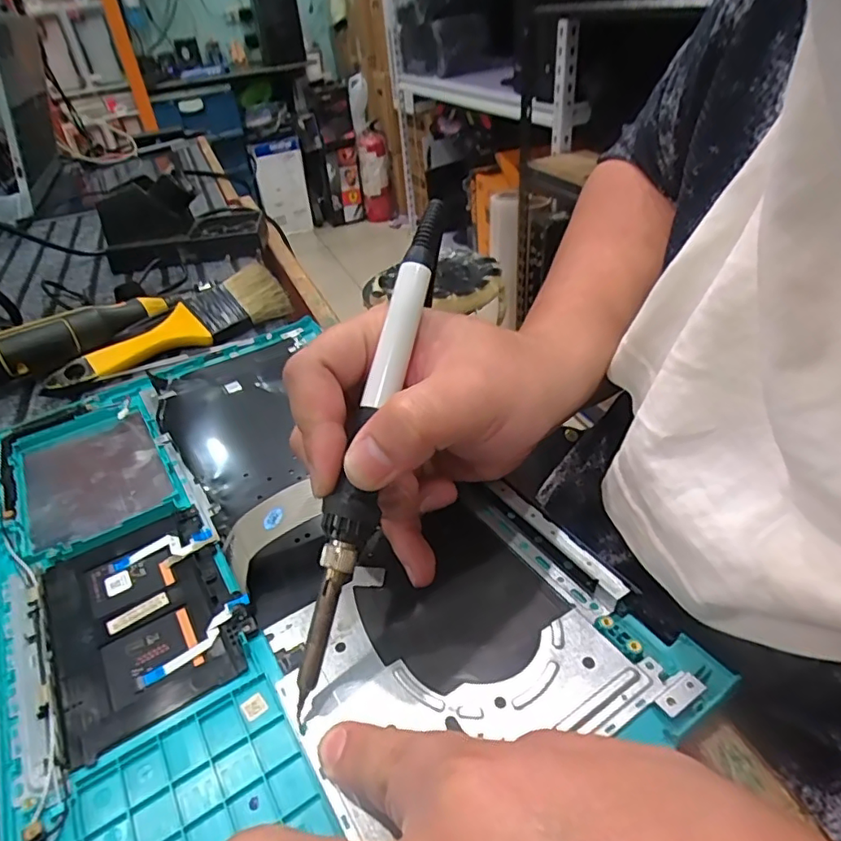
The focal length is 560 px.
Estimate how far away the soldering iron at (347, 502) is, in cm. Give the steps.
Edges: (420, 221), (300, 727)
Physical size across the view ≈ 20.0 cm
Apparent size = √((420 - 300)² + (727 - 221)²) = 520 px
Distance = focal length · physical size / apparent size = 560 · 20.0 / 520 = 21.5 cm
